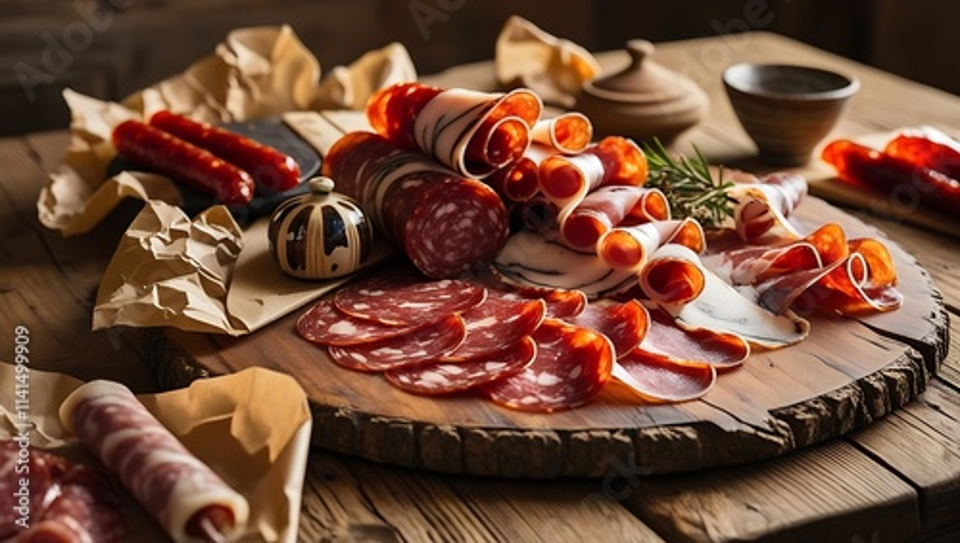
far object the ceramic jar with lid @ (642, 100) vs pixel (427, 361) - the ceramic jar with lid @ (642, 100)
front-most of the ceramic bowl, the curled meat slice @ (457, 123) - the curled meat slice
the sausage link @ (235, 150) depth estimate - 1.89 m
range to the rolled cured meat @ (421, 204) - 1.71 m
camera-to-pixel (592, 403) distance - 1.54 m
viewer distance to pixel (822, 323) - 1.66 m
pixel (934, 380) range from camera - 1.64 m
